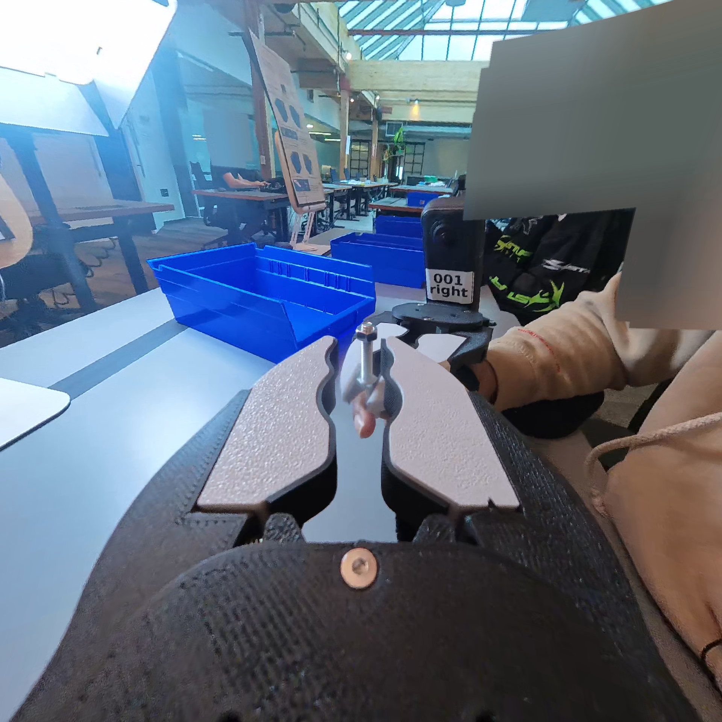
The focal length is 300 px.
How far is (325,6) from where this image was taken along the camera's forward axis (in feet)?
16.11

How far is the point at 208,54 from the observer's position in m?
4.61

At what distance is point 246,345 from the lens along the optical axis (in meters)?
0.44

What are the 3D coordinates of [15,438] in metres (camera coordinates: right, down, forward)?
(-0.325, 0.073, 0.285)

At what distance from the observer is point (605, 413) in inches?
58.04

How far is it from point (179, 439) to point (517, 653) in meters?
0.33

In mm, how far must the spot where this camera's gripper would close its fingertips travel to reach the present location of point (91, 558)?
239

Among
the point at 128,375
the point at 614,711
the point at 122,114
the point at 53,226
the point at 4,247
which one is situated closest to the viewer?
the point at 614,711

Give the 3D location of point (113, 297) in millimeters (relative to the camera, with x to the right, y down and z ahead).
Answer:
(-2025, -521, 2477)

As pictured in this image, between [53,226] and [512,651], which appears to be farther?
[53,226]

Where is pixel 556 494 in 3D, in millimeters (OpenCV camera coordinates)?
(43, 29, 66)

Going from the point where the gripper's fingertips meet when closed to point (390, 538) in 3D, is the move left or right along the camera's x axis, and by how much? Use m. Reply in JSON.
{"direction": "right", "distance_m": 0.022}

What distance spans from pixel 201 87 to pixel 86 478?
6780mm

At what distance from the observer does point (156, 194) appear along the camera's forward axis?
4.92m

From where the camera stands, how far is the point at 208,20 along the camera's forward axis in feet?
14.81

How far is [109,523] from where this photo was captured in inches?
8.88

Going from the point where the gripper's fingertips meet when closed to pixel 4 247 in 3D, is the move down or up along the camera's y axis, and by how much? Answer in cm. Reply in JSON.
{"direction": "up", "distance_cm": 9.7}

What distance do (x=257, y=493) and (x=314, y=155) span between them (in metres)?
1.38

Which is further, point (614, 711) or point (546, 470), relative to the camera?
point (546, 470)

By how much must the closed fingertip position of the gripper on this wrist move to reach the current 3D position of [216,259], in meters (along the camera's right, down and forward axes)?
(-0.266, -0.179, 0.415)

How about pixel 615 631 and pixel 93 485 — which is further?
pixel 93 485

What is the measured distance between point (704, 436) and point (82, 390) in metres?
0.58

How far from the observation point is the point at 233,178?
325.5cm

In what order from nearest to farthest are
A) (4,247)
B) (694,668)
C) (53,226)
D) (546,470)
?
(546,470) < (694,668) < (4,247) < (53,226)

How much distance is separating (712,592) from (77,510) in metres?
0.43

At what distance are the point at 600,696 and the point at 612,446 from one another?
269mm

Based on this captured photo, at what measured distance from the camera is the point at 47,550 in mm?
207
